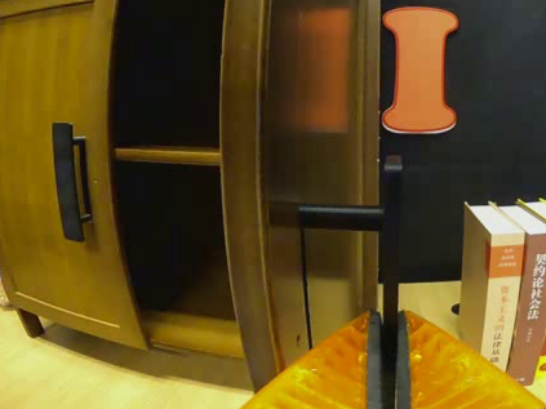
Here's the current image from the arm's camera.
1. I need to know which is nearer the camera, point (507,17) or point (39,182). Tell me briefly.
Point (39,182), it seems.
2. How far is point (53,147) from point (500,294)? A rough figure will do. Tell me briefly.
I'd say 0.58 m.
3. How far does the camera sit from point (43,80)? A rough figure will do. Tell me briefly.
Around 0.48 m.
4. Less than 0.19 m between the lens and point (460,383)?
Yes.
